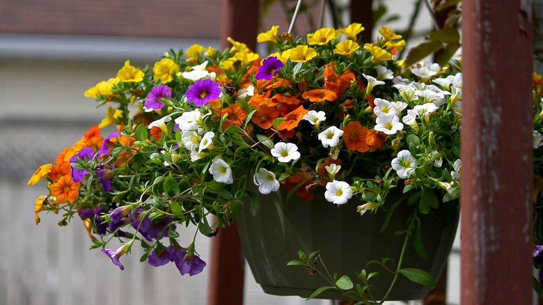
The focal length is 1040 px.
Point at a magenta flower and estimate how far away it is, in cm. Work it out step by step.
Position in the image: (187, 262)
Edge pixels: (172, 253), (202, 269)
Apparent span = sqrt((202 - 172)^2 + (269 - 253)^2) = 34 px
Real span: about 4.4 cm
Depth = focal length * real span / apparent span = 1040 * 4.4 / 34 = 134.6 cm
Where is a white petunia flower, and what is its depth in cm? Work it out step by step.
Position in the image: (199, 73)
Edge pixels: (181, 74), (216, 73)
Apparent span = sqrt((216 - 181)^2 + (74 - 73)^2) = 35 px
Real span: about 4.8 cm
Depth = focal length * real span / apparent span = 1040 * 4.8 / 35 = 142.6 cm
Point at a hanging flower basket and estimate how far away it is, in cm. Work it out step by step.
Position in the image: (342, 243)
Edge pixels: (241, 241), (450, 247)
Apparent span = sqrt((450 - 241)^2 + (247 - 241)^2) = 209 px
Real span: about 27.0 cm
Depth = focal length * real span / apparent span = 1040 * 27.0 / 209 = 134.4 cm
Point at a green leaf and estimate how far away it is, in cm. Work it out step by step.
Position in the image: (418, 276)
Edge pixels: (398, 269), (435, 283)
Apparent span = sqrt((435 - 398)^2 + (283 - 269)^2) = 40 px
Real span: about 4.7 cm
Depth = focal length * real span / apparent span = 1040 * 4.7 / 40 = 122.2 cm
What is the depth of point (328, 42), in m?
1.41
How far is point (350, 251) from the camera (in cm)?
133.1
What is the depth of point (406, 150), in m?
1.27
